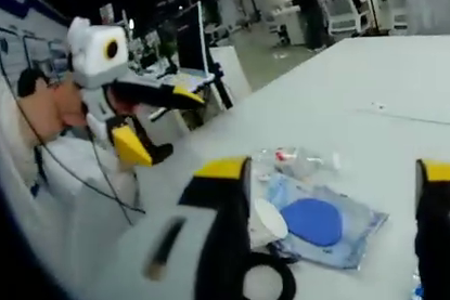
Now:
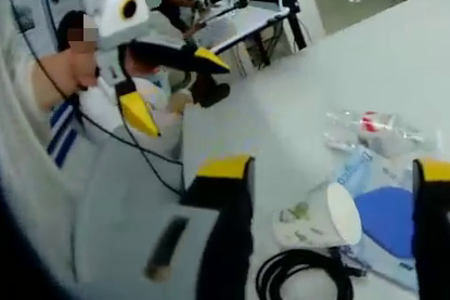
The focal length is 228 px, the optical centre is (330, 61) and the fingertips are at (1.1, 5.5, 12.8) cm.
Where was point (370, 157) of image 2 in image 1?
[285, 180]
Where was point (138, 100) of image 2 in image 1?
[129, 132]
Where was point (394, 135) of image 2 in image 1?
[299, 162]
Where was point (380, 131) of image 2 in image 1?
[288, 160]
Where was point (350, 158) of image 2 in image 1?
[271, 182]
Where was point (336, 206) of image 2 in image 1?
[264, 214]
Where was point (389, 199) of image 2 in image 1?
[305, 207]
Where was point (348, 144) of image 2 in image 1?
[270, 174]
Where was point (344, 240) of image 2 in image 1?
[275, 236]
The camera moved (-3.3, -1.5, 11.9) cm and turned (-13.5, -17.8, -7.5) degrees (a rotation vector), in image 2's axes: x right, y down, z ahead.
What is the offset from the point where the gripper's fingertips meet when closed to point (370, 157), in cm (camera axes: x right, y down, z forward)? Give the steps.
Same point in image 1: (285, 180)
Lens distortion: too large to triangulate
Depth by eye ≈ 28.7 cm
Right of the camera ≈ 5.4 cm
Down from the camera ≈ 13.1 cm
From the fingertips = (right, down, depth) - fingertips = (5.4, 13.1, 28.7) - (1.1, 5.5, 12.8) = (4.3, 7.6, 15.9) cm
Between the fingers? no
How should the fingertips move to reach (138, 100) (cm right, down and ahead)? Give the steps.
Same point in image 1: (129, 132)
Lens distortion: too large to triangulate
Depth by eye ≈ 14.0 cm
Right of the camera ≈ -16.4 cm
Down from the camera ≈ 3.3 cm
From the fingertips = (right, down, depth) - fingertips = (-16.4, 3.3, 14.0) - (1.1, 5.5, 12.8) = (-17.5, -2.2, 1.2) cm
Between the fingers? no
